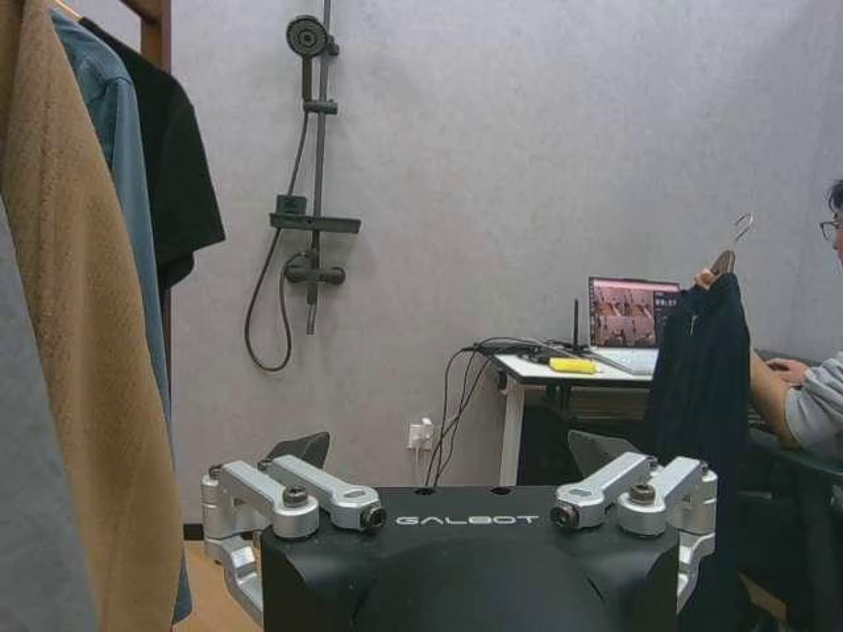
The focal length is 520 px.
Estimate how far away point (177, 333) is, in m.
1.713
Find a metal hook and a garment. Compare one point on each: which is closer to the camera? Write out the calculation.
Metal hook: pixel (747, 216), depth ≈ 191.3 cm
Garment: pixel (62, 207), depth ≈ 35.2 cm
Comparison: 35.2 < 191.3
Answer: garment
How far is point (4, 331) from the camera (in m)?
0.311
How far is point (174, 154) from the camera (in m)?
0.578
